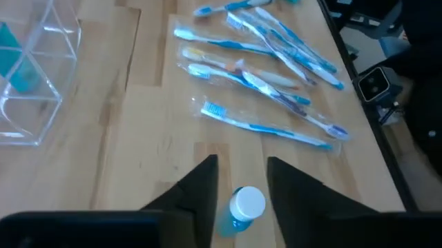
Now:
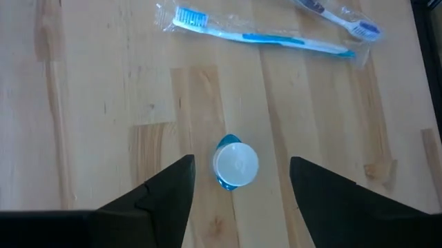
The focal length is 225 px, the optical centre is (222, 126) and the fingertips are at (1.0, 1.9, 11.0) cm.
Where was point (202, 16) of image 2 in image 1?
[222, 109]
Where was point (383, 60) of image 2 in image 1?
[353, 154]
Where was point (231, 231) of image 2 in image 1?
out of view
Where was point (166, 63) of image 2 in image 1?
[192, 138]
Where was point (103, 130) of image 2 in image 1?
[135, 181]
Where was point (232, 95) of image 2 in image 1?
[239, 166]
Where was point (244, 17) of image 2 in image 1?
[251, 113]
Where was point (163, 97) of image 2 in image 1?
[186, 162]
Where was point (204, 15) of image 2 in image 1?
[224, 108]
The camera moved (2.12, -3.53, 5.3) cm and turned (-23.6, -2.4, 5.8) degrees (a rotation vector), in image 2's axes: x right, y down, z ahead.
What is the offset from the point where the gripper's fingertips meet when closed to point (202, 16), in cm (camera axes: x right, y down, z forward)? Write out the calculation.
Same point in image 1: (222, 109)
Lens distortion: small
Without the rotation = (222, 109) rotated by (23.6, 2.4, -5.8) degrees = (225, 6)
Disparity in x = 225 − 202 = 23 px
Pixels from centre = 225 − 222 = 3 px
Depth = (focal length × move right − pixels from centre × move ahead) / disparity = (225 × 2.12 − 3 × 5.3) / 23 = (477 − 15.9) / 23 = 461.1 / 23 = 20.0 cm
Right of the camera ≈ -1.9 cm
Down from the camera ≈ -9.9 cm
Offset = (right, down, depth) − fingertips = (-1.9, -9.9, 20.0) − (1.0, 1.9, 11.0) = (-2.9, -11.8, 9.0) cm
Would closing now pinch that exact spot? no
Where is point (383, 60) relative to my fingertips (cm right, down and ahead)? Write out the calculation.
Same point in image 1: (353, 154)
Lens distortion: small, but the parallax is too slight for a reliable depth
Depth by eye ≈ 23.3 cm
Right of the camera ≈ 16.9 cm
Down from the camera ≈ -7.0 cm
Offset = (right, down, depth) − fingertips = (16.9, -7.0, 23.3) − (1.0, 1.9, 11.0) = (15.9, -8.9, 12.3) cm
Would closing now pinch that exact spot? no
